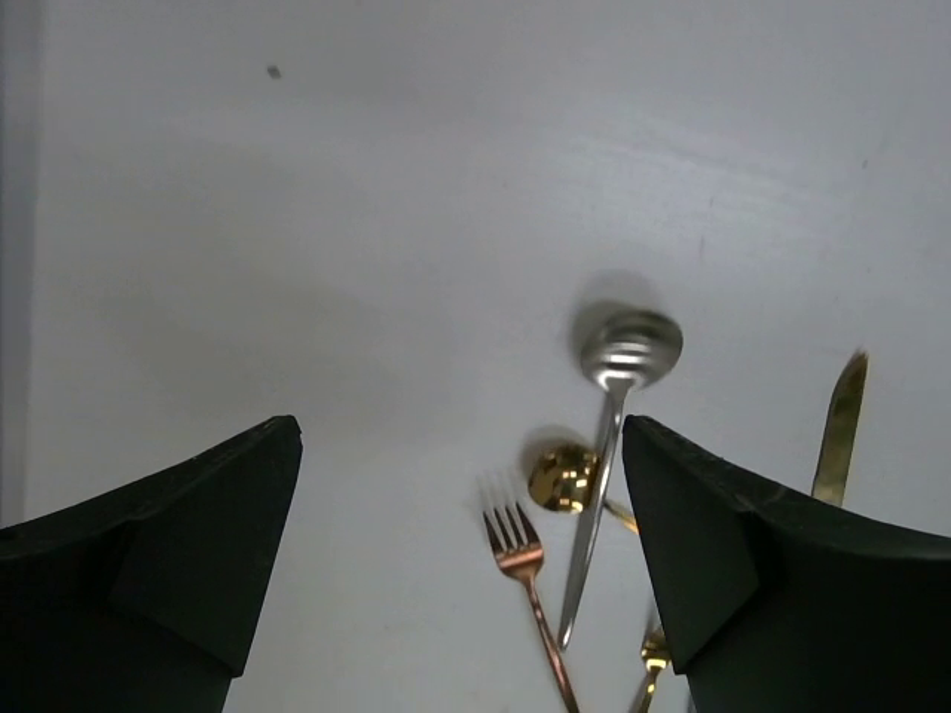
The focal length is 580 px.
Between the claim that the silver spoon seen at (635, 348) is further left than the serrated gold knife seen at (829, 479) and the claim that the serrated gold knife seen at (829, 479) is further left than the silver spoon seen at (635, 348), which is correct, the second claim or the first claim?
the first claim
If the serrated gold knife seen at (829, 479) were shoved straight toward the silver spoon seen at (635, 348), which way would it slide in the camera's view, right or left?
left
